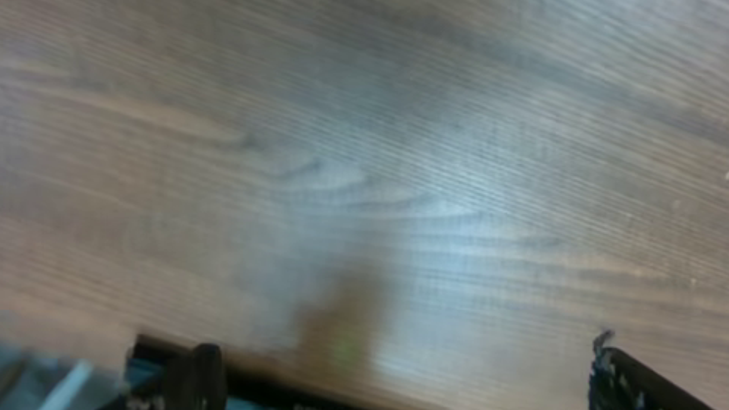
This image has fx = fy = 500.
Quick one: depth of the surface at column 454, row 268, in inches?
11.7 inches
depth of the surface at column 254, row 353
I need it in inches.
14.9 inches
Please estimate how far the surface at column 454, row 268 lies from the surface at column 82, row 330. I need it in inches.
11.6 inches
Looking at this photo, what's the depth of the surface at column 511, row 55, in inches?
8.6 inches
